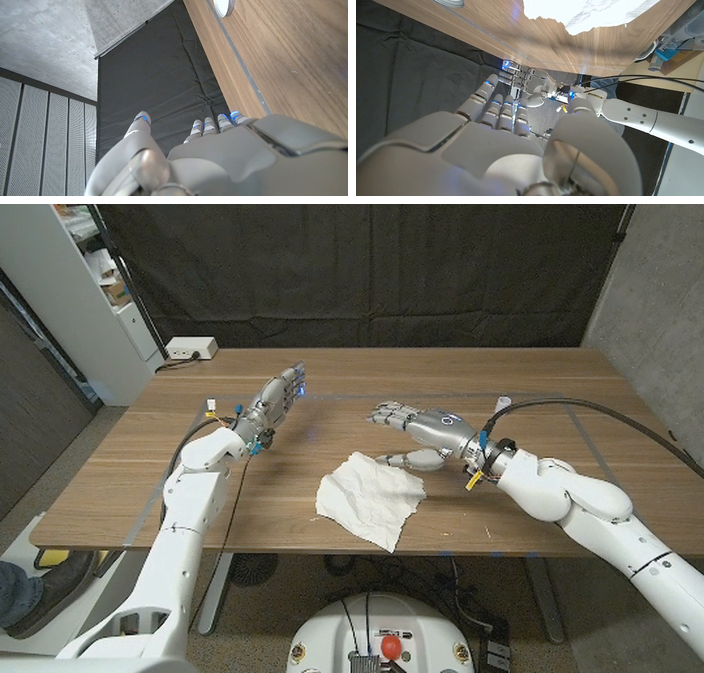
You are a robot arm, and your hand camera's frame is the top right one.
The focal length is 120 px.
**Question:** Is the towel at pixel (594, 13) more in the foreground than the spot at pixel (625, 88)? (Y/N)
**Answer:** Y

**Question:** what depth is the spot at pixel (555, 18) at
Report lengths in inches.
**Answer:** 9.8in

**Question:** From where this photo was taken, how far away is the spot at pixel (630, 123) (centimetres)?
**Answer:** 30.8cm

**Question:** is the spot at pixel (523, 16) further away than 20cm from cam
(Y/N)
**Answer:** Y

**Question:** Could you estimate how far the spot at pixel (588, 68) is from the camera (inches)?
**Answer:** 23.3in

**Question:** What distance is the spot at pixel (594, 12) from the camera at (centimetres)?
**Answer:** 19.8cm

